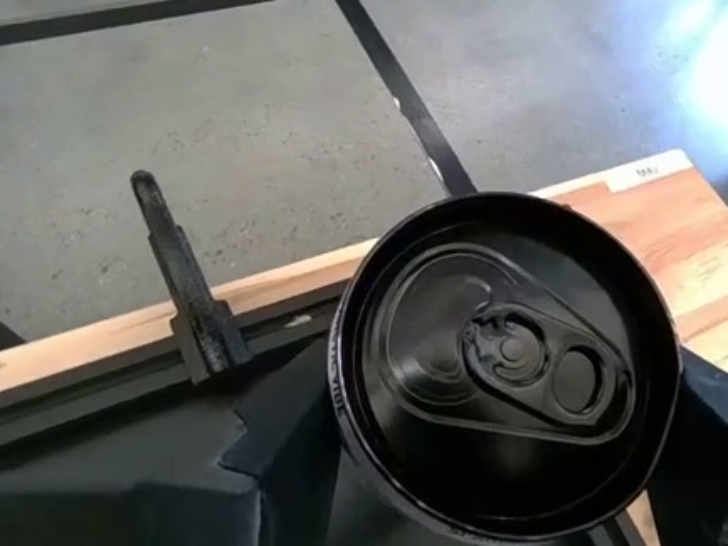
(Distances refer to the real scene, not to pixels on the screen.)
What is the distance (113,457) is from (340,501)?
86mm

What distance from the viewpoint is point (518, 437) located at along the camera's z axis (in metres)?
0.08

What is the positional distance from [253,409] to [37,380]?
171 millimetres

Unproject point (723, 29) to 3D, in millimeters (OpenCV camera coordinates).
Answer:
(1133, -770, 1611)

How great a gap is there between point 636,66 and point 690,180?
1466 millimetres

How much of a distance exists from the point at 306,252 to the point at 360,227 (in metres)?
0.13

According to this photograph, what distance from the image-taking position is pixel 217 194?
121.7cm

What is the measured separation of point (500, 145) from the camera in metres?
1.34

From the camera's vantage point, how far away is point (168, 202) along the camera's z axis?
1200mm

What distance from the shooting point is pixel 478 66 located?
144.5cm

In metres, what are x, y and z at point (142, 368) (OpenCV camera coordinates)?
(-0.086, 0.038, 0.221)

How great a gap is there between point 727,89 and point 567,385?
1.84 meters

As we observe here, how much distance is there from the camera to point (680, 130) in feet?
4.64

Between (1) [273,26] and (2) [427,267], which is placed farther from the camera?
(1) [273,26]

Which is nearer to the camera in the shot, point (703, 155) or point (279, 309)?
point (279, 309)

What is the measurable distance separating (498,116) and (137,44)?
2.982 ft

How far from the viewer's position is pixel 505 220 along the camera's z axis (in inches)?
3.62

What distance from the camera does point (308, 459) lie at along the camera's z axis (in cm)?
7.9

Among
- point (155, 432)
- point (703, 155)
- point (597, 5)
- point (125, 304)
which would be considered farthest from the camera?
point (597, 5)

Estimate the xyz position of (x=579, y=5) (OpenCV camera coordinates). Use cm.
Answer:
(65.1, -80.9, 158.9)

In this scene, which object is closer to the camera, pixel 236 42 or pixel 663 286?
pixel 663 286

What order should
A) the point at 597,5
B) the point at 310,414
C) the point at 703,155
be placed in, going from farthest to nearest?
1. the point at 597,5
2. the point at 703,155
3. the point at 310,414

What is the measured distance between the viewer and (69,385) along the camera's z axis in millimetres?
213
